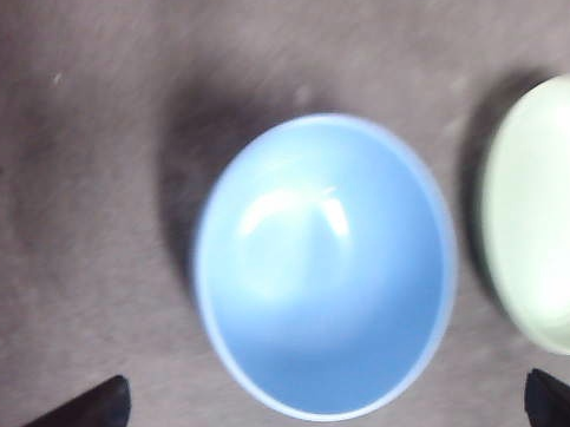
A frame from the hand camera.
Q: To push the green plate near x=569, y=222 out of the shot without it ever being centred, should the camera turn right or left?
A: Left
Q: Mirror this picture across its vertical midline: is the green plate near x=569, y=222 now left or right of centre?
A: Left
